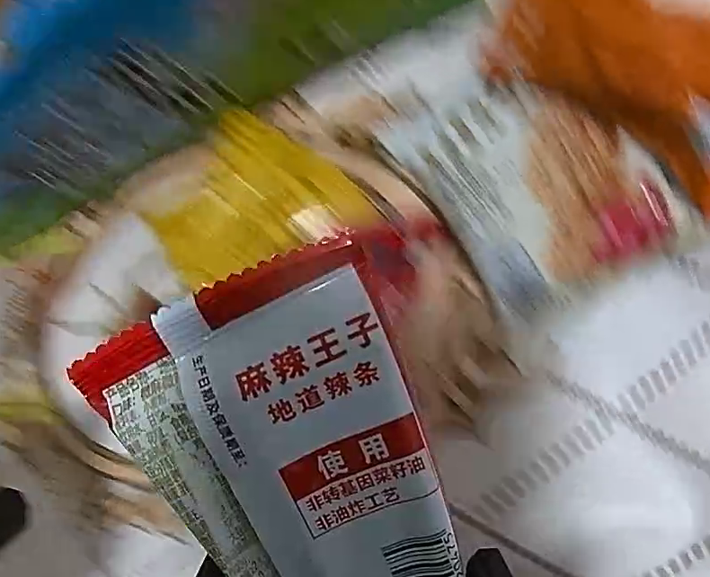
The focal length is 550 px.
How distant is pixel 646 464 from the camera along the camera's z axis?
0.519 feet

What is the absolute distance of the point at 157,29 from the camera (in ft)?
0.66

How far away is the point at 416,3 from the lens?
215mm

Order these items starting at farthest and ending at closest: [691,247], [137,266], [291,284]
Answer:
[137,266] > [691,247] > [291,284]

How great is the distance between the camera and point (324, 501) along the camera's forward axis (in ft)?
0.32

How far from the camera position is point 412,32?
0.754 feet

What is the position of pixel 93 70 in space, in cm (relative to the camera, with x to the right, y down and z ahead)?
(-11.1, -10.1, 21.1)

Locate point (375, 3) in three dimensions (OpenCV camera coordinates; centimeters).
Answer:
(0.8, -12.2, 21.3)

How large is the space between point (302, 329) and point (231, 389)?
1.7 cm

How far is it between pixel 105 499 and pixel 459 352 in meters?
0.19

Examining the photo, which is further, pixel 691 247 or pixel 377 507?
pixel 691 247

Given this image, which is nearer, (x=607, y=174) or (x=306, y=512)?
(x=306, y=512)

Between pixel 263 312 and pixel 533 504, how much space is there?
4.95 inches

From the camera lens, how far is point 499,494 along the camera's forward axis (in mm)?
173

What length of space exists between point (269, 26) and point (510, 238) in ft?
0.43

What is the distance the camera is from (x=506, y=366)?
0.19 m

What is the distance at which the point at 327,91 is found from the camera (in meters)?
0.25

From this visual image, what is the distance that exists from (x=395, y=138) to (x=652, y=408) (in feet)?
0.47

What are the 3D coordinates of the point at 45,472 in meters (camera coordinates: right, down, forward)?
(-0.176, 0.095, 0.266)

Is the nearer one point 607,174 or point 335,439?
point 335,439

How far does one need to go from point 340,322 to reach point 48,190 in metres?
0.28

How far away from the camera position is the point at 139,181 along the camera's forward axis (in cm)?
30.3

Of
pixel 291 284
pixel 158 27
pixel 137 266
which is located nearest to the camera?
pixel 291 284
